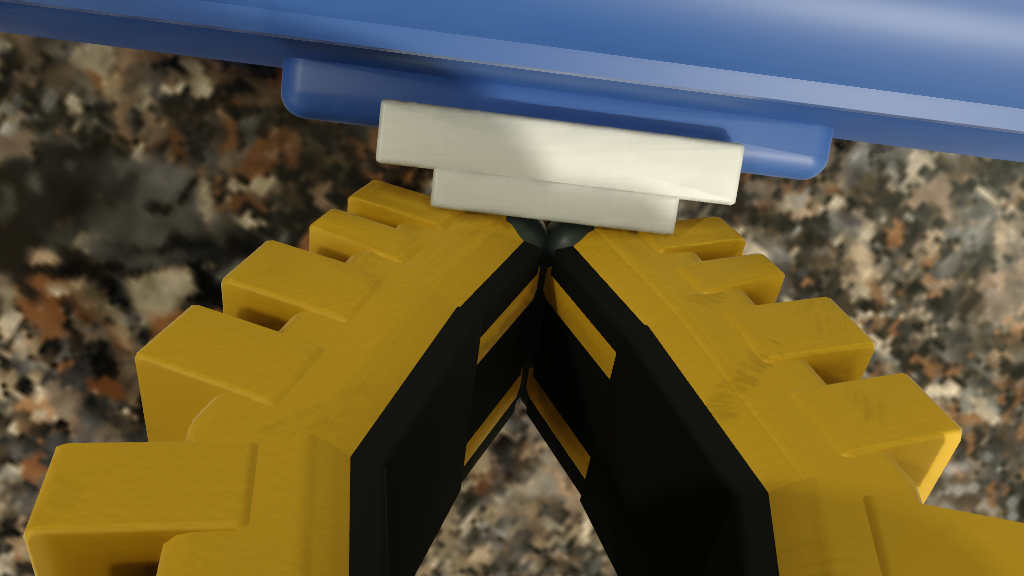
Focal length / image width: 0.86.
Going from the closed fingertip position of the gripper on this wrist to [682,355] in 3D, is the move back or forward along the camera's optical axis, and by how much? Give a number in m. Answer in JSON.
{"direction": "back", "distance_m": 0.025}

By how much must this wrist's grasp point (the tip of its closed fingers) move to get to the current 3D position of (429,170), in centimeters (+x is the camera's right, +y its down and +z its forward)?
(-1.8, -2.8, 4.5)

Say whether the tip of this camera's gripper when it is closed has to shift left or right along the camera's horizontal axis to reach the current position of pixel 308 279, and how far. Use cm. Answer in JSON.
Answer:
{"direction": "left", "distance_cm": 2.4}

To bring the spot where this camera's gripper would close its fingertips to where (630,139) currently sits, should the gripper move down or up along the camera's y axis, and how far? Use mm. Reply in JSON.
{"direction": "up", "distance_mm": 24}

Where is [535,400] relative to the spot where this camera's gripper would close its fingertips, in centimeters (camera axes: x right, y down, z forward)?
(0.0, 0.9, 0.4)

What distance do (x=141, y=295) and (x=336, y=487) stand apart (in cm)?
10.8

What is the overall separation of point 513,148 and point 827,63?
36 mm

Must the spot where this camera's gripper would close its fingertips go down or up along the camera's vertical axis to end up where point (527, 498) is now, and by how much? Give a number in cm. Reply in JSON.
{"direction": "down", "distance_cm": 3.6}

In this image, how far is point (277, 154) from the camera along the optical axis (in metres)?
0.162

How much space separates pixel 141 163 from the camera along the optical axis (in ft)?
0.527

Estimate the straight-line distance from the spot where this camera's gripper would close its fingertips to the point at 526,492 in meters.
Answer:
0.068

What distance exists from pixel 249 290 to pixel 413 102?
30 millimetres

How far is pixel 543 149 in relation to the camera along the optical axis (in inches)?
4.15

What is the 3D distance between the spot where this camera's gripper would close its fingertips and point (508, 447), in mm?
62

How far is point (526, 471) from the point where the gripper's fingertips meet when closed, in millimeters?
65

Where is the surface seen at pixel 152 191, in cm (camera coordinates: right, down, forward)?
(-6.6, -1.8, 16.2)

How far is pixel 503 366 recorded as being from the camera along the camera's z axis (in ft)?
0.368

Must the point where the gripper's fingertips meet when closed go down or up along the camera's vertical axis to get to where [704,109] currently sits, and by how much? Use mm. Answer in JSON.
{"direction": "up", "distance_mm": 28}

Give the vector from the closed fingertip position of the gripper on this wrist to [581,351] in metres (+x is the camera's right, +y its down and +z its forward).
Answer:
(0.006, 0.001, -0.010)

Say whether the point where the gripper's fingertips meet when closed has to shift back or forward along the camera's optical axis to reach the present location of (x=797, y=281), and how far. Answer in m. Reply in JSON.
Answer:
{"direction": "forward", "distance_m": 0.053}
